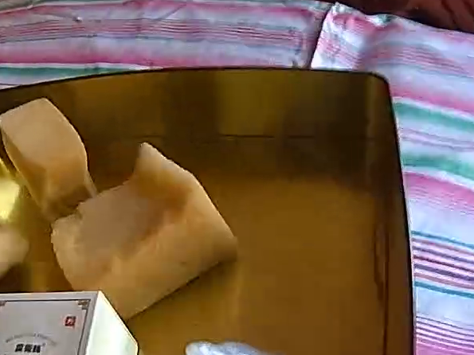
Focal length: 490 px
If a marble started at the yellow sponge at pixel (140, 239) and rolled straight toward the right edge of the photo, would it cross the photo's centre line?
Yes

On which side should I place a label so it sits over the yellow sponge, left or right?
Left

